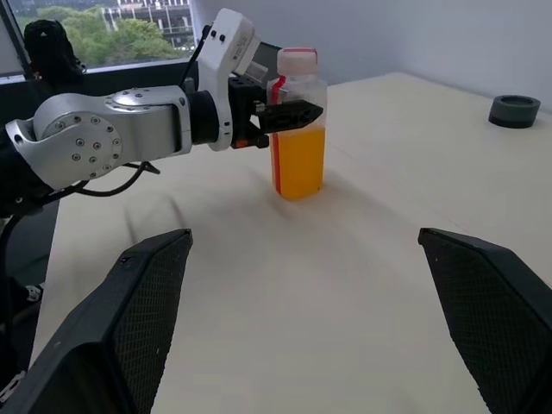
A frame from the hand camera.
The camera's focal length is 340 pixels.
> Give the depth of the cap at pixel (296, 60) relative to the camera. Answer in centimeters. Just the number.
32.3
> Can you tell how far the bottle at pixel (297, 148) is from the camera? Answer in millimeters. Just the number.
369
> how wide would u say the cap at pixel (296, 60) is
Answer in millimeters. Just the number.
38
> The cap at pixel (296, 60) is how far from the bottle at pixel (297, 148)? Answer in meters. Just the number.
0.089
